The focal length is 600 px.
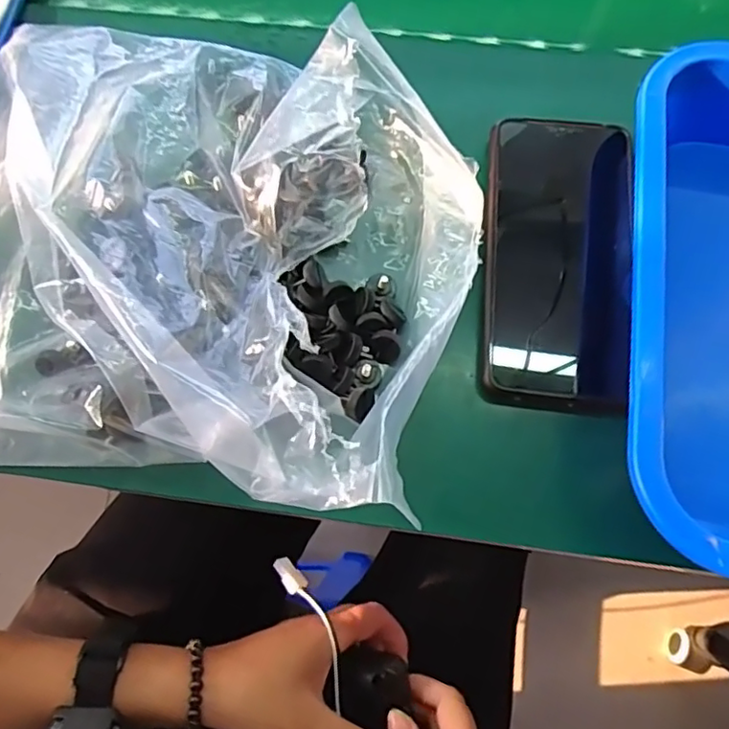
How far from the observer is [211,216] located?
27.0cm

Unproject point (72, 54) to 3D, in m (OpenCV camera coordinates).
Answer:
(-0.160, -0.169, 0.310)

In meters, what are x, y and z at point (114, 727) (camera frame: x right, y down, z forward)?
(-0.133, 0.192, 0.303)

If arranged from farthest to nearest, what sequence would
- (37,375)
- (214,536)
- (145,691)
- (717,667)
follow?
1. (717,667)
2. (214,536)
3. (145,691)
4. (37,375)

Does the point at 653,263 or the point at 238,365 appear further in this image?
the point at 653,263

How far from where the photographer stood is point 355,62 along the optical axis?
290 millimetres

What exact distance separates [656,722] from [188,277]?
105.6cm

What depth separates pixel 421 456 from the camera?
0.913 feet

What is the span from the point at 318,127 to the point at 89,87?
0.394 feet

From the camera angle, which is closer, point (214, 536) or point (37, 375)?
point (37, 375)

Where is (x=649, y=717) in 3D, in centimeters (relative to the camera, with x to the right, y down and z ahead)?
(42.7, 53.9, 96.5)

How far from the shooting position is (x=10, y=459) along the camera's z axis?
28.0cm

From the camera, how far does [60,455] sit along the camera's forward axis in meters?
0.29

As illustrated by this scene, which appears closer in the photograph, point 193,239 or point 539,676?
point 193,239

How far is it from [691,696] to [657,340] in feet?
3.09

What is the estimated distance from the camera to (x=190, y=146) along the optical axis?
0.29 m

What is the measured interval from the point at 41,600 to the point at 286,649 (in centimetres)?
21.5

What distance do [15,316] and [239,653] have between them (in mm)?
230

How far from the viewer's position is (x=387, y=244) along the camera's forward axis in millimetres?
332

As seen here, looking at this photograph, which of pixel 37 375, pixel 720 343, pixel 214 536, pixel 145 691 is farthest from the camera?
pixel 214 536

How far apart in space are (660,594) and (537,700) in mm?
257

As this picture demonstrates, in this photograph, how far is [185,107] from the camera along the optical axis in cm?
29.7

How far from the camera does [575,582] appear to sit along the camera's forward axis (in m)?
1.01
